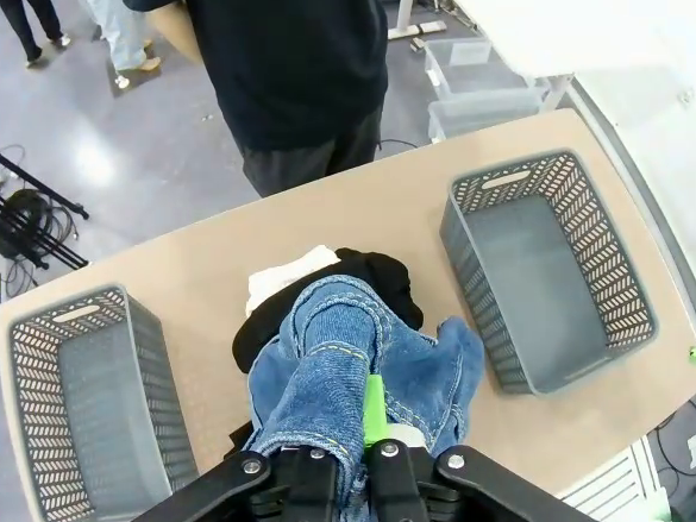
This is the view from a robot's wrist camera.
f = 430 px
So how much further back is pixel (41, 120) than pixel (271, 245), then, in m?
1.209 m farther.
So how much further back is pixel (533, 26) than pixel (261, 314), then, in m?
0.312 m farther.
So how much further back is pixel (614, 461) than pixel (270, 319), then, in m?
0.121 m farther.
